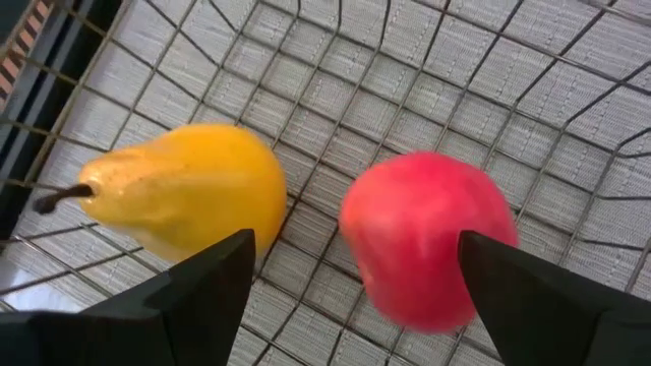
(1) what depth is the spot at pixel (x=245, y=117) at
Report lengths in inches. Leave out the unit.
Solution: 7.7
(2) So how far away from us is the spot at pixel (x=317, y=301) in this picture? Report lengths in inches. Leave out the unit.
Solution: 7.0
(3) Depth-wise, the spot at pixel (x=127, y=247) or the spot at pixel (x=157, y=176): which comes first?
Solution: spot at pixel (x=157, y=176)
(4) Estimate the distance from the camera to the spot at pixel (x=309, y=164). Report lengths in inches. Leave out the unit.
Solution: 7.4
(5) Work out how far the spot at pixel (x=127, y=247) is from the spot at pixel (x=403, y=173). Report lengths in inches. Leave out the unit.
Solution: 6.7
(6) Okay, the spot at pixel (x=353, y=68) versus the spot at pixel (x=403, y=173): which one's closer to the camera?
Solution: spot at pixel (x=403, y=173)
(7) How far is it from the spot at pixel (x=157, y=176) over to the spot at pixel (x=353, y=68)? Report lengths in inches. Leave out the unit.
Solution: 4.9
